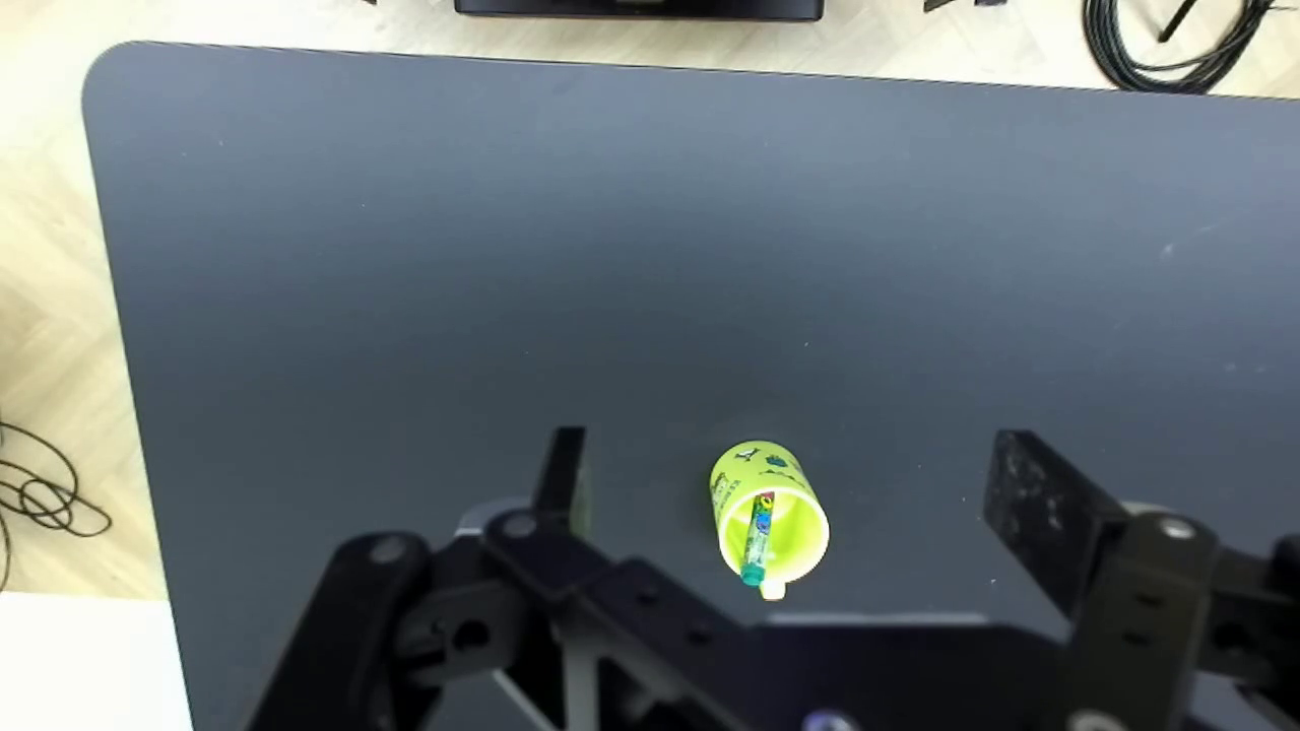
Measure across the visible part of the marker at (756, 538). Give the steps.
True size ≈ 7.6 cm
Edges: (751, 586), (762, 493)
Size in pixels = √((762 - 751)² + (586 - 493)²) = 94 px
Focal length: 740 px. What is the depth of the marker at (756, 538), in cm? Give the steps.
Distance from the camera = focal length × true size / size in pixels = 740 × 7.6 / 94 = 59.8 cm
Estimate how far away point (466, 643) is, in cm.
11.5
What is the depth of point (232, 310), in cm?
61.9
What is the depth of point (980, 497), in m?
0.69
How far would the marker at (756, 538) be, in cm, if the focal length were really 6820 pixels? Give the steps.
Distance from the camera = focal length × true size / size in pixels = 6820 × 7.6 / 94 = 551.4 cm
